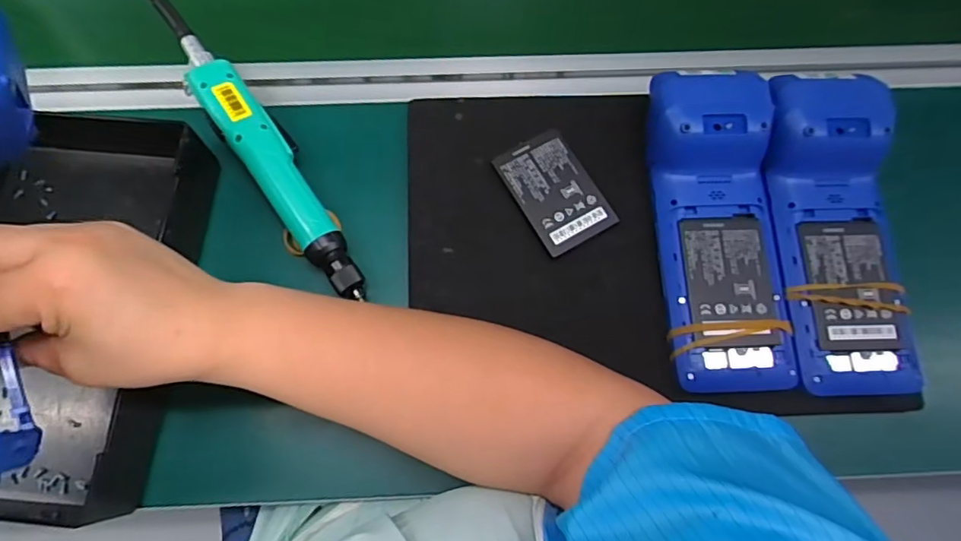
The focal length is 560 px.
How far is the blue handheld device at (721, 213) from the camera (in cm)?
37.7
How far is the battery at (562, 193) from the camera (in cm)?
41.1
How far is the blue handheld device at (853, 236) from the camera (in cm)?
38.4
